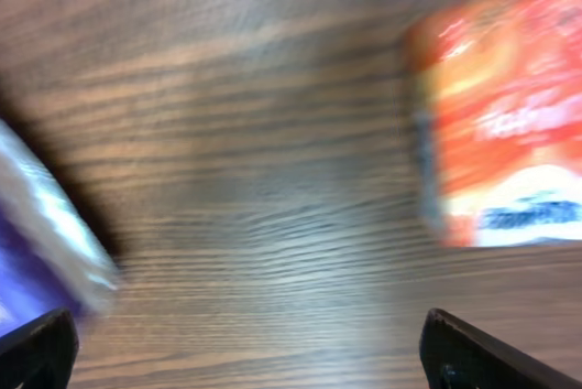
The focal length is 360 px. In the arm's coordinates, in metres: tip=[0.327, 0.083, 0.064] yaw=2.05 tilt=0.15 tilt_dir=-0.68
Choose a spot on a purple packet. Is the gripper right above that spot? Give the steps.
Purple packet: at (3, 259)
Going straight down, the gripper lands at: (269, 201)
Offset right in the image ~ -0.110 m
Offset up in the image ~ -0.019 m
Image right, in the arm's axes = (cos(yaw), sin(yaw)) = (cos(2.05), sin(2.05)) = (-0.461, 0.887)
Image up, in the arm's axes = (-sin(yaw), cos(yaw)) = (-0.887, -0.461)
Move = offset right * image right + offset up * image up = -0.110 * (-0.461, 0.887) + (-0.019) * (-0.887, -0.461) = (0.068, -0.089) m
New position = tip + move = (0.327, 0.083) + (0.068, -0.089) = (0.395, -0.006) m
Length of the move = sqrt(0.068**2 + (-0.089)**2) = 0.112 m
Lined up (within 0.02 m)? 0.112 >= 0.02, so no
